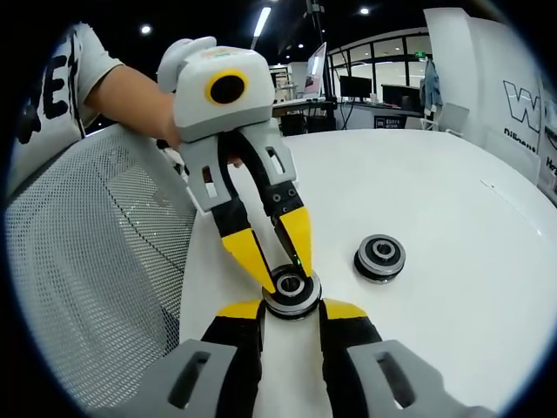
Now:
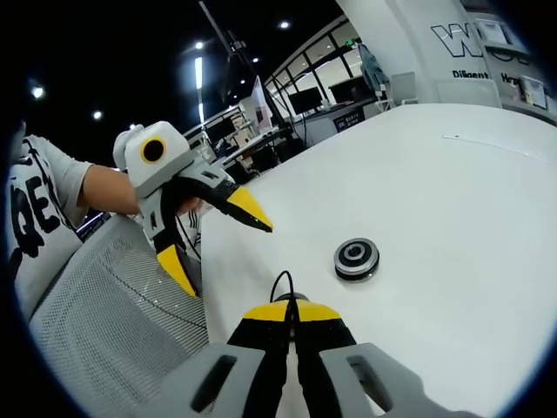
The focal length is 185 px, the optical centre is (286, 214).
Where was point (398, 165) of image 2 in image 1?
[434, 184]
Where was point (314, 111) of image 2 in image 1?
[359, 100]
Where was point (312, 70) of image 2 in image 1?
[373, 62]
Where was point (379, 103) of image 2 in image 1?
[423, 120]
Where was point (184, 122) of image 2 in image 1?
hidden
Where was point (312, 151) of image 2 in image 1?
[353, 134]
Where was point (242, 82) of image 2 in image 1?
[300, 46]
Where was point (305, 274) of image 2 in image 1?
[319, 252]
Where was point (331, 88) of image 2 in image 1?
[383, 86]
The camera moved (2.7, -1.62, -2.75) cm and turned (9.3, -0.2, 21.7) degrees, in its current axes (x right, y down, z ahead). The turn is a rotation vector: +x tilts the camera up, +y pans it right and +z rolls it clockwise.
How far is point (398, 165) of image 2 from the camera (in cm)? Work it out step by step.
Match in image 1: (434, 184)
Lens distortion: too large to triangulate
Depth ~ 28.3 cm
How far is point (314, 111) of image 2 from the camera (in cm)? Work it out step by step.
Match in image 1: (359, 100)
Lens distortion: too large to triangulate
Depth ~ 246.5 cm
